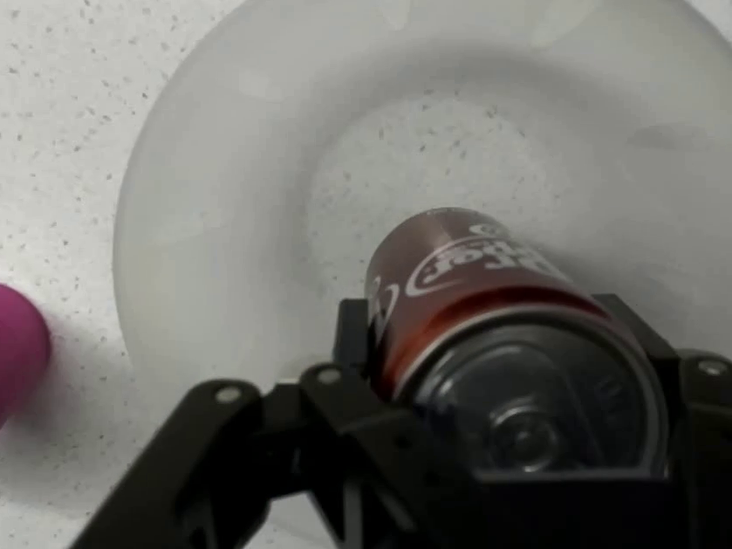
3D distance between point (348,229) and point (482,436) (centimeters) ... 15.2
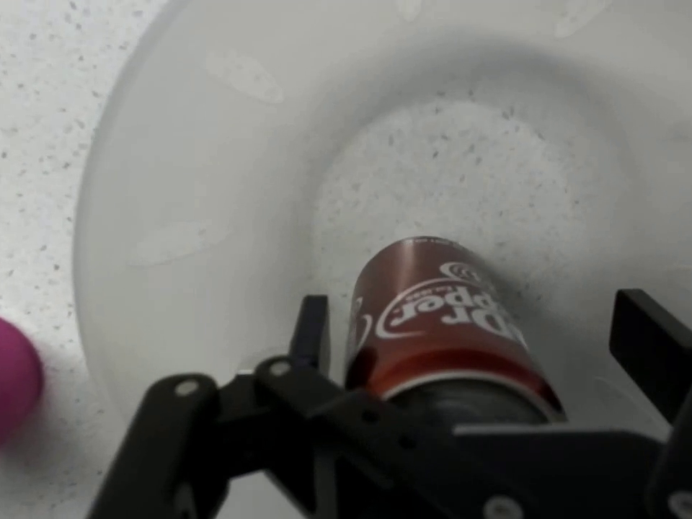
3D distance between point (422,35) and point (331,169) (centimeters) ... 5.8
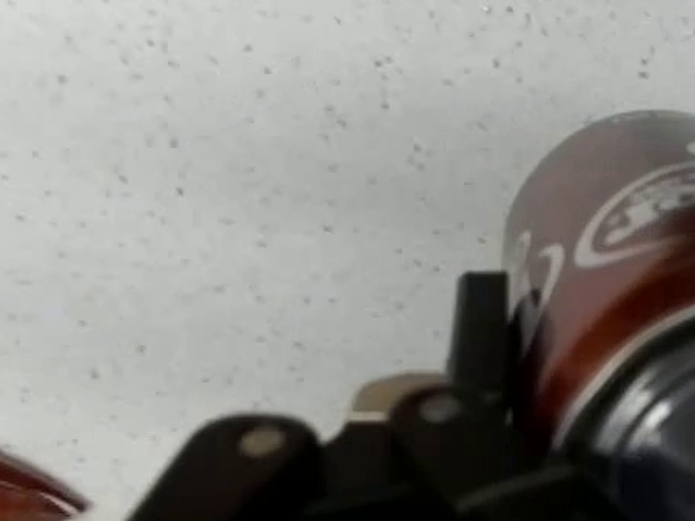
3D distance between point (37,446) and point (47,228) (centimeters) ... 8.3
